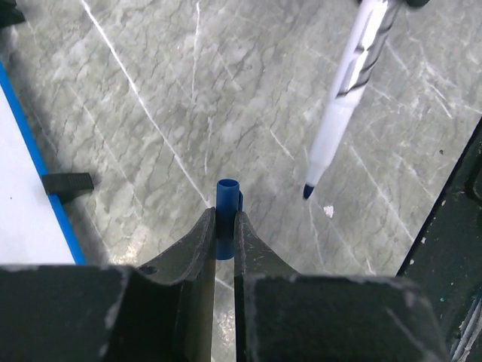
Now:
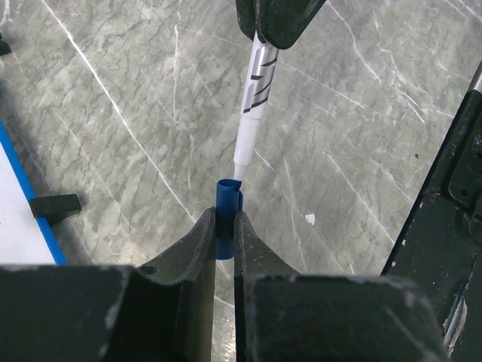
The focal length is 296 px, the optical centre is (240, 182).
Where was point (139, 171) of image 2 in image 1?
[154, 153]
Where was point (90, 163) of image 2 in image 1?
[104, 141]
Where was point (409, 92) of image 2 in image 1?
[437, 85]
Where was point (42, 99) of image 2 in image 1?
[56, 72]
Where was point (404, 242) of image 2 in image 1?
[423, 240]
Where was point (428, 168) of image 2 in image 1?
[452, 165]
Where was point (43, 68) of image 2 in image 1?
[58, 40]
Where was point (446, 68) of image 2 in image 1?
[477, 61]
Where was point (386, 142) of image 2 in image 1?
[411, 136]
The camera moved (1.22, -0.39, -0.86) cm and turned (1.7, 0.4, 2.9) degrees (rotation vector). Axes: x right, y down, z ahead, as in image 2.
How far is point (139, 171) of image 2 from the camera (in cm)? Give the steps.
Same point in image 1: (154, 153)
Lens distortion: small
Corrected for the turn = (154, 153) rotated by (-1.7, -0.4, -2.9) degrees = (151, 166)
Disparity in x = 151 - 139 = 12 px
Pixels from centre = 151 - 240 = -89 px
Depth = (focal length * move right - pixels from centre * move ahead) / disparity = (296 * 1.22 - (-89) * (-0.86)) / 12 = (361.12 - 76.54) / 12 = 284.58 / 12 = 23.7 cm
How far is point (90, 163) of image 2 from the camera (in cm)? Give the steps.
Same point in image 1: (104, 141)
Lens distortion: small
Corrected for the turn = (104, 141) rotated by (-1.7, -0.4, -2.9) degrees = (100, 157)
Disparity in x = 100 - 90 = 10 px
Pixels from centre = 100 - 240 = -140 px
Depth = (focal length * move right - pixels from centre * move ahead) / disparity = (296 * 1.22 - (-140) * (-0.86)) / 10 = (361.12 - 120.4) / 10 = 240.72 / 10 = 24.1 cm
